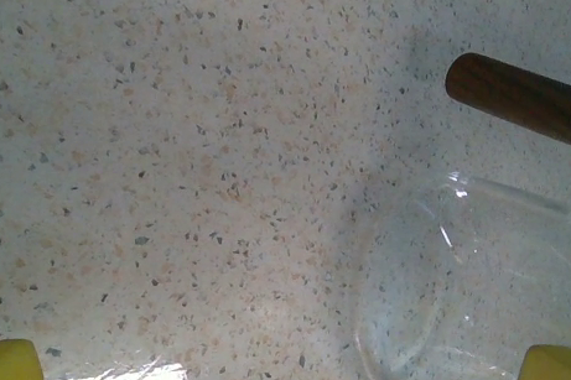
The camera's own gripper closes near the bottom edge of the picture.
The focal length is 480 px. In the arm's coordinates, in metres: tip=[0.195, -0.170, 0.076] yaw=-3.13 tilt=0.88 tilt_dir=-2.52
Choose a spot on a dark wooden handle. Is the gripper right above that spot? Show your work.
Dark wooden handle: pixel (541, 105)
Where the gripper would land: (117, 306)
Gap right in the image ~ 0.138 m
Gap up in the image ~ 0.065 m
Image right, in the arm's axes = (cos(yaw), sin(yaw)) = (cos(-3.13), sin(-3.13)) = (-1.000, -0.012)
Image up, in the arm's axes = (-sin(yaw), cos(yaw)) = (0.012, -1.000)
Move = gap right * image right + gap up * image up = 0.138 * (-1.000, -0.012) + 0.065 * (0.012, -1.000) = (-0.137, -0.067) m
Goal = tip + move = (0.195, -0.170) + (-0.137, -0.067) = (0.058, -0.237) m
Distance to move = sqrt((-0.137)**2 + (-0.067)**2) = 0.153 m
Lined up (within 0.02 m)? 0.153 >= 0.02, so no
